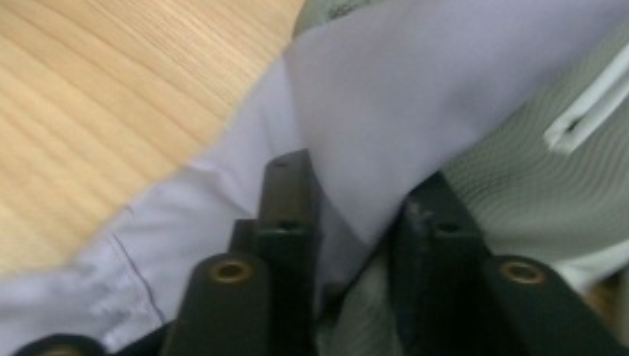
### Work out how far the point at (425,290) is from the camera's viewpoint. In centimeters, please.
The camera is 7.7cm from the point at (425,290).

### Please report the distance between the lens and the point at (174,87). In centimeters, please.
I'd estimate 14.5cm.

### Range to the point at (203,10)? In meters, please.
The depth is 0.154m.

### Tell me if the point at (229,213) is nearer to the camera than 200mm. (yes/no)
yes

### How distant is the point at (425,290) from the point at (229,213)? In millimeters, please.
That's roughly 53mm.

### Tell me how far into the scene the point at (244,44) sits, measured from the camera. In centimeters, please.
About 15.1cm.

